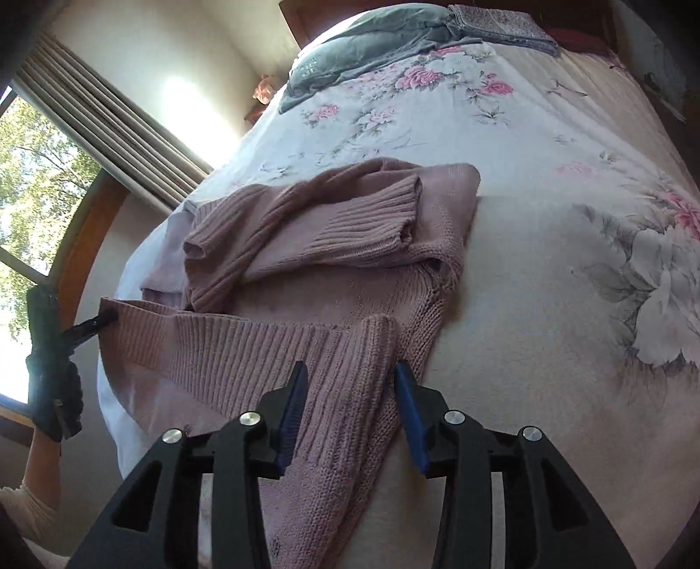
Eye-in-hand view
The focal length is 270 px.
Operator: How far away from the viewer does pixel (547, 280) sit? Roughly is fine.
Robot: 0.13m
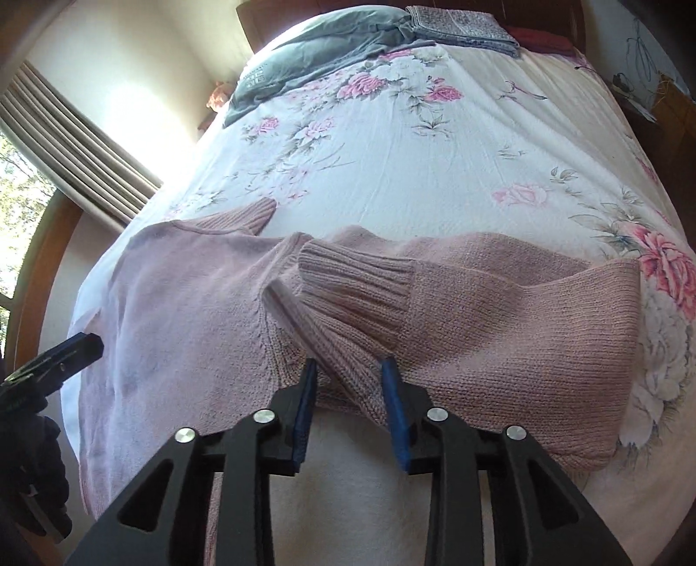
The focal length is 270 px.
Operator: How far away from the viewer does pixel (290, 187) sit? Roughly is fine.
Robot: 0.47m
